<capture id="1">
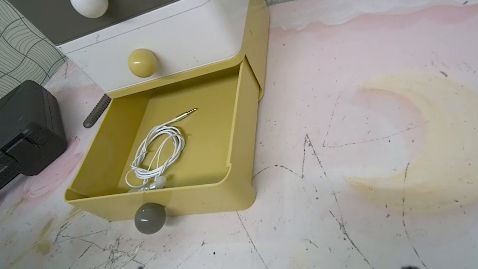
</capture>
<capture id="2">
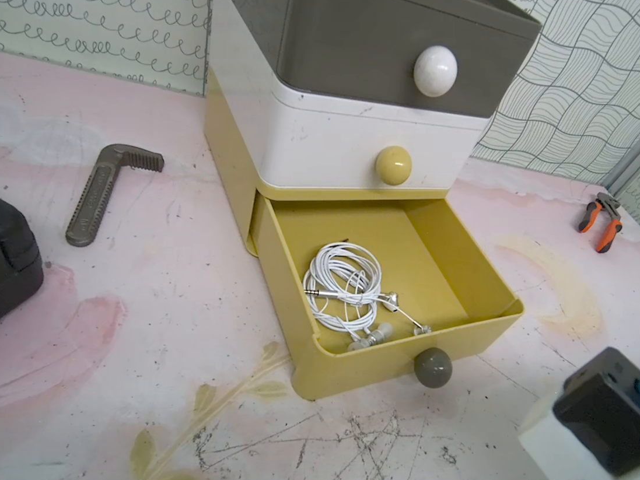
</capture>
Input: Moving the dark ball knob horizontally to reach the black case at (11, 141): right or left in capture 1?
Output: Left.
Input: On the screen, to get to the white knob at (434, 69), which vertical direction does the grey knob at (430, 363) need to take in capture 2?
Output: Up.
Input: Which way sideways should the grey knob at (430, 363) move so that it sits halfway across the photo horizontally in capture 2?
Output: Left.
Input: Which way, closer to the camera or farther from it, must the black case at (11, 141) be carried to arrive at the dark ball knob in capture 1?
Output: Closer.
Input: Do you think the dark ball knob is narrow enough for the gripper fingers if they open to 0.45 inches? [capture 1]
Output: No.
